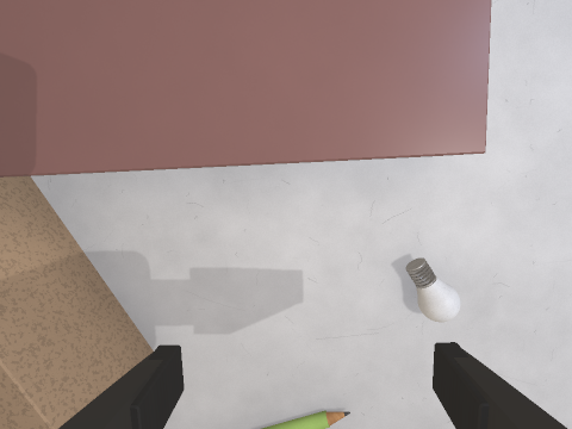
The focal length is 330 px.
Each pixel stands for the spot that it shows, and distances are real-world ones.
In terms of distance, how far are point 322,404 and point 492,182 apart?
193mm

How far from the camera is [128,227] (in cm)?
22.2

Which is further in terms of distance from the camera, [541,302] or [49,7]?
[541,302]

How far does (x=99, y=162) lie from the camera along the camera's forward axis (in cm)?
15.5

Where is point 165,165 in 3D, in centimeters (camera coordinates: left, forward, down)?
(5.6, 15.3, -2.3)

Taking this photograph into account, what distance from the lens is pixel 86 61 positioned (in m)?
0.148

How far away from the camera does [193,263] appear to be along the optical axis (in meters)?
0.224

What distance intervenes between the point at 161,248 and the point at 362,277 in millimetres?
138

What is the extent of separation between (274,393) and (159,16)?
9.41 inches

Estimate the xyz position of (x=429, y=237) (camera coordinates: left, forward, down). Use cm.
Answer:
(-9.6, 21.1, 1.6)

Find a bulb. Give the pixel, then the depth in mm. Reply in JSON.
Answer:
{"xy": [433, 292], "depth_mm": 195}

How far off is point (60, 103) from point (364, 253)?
184mm

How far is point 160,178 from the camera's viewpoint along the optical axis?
8.51 inches

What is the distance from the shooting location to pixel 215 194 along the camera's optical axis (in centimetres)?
21.6

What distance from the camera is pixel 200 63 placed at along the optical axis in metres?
0.145

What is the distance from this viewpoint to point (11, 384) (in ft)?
0.491
